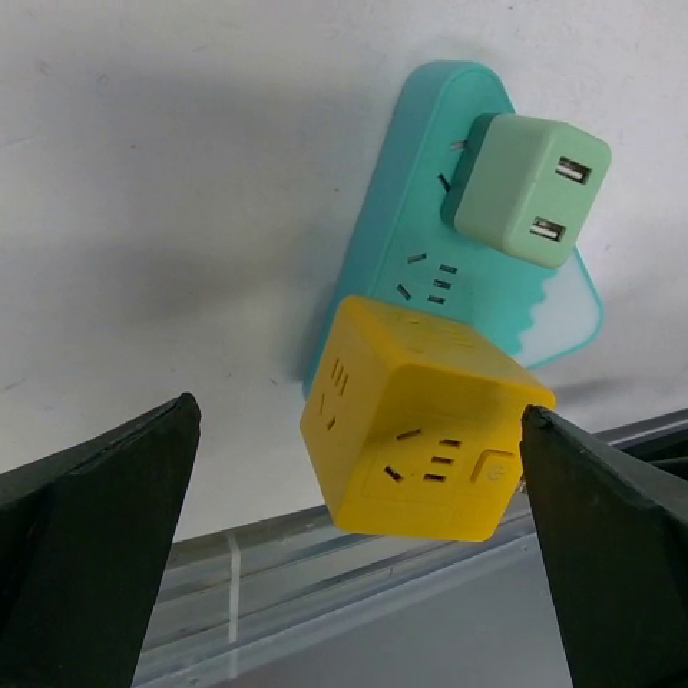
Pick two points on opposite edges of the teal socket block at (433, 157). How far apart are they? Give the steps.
True size: about 9.2 cm
Endpoints: (424, 64), (450, 317)
Size in the image = sqrt((450 - 424)^2 + (317 - 64)^2) = 254 px
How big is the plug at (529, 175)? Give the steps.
True size: about 3.8 cm
Endpoints: (501, 250), (550, 120)
Size in the image = sqrt((550 - 501)^2 + (250 - 120)^2) = 139 px
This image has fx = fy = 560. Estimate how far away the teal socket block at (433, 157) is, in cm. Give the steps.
Depth = focal length * true size / size in the image = 560 * 9.2 / 254 = 20.3 cm
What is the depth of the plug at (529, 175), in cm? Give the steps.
Depth = focal length * true size / size in the image = 560 * 3.8 / 139 = 15.3 cm
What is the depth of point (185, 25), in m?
0.16
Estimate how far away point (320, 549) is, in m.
0.30
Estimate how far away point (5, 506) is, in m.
0.08
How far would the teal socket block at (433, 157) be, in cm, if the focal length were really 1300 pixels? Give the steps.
Depth = focal length * true size / size in the image = 1300 * 9.2 / 254 = 47.1 cm
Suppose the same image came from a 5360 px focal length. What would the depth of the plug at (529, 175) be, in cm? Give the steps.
Depth = focal length * true size / size in the image = 5360 * 3.8 / 139 = 146.5 cm
